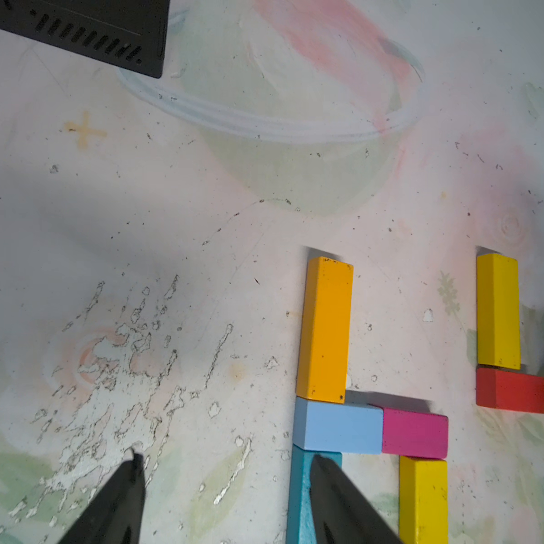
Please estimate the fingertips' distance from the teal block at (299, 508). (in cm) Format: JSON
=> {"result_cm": 13.0}
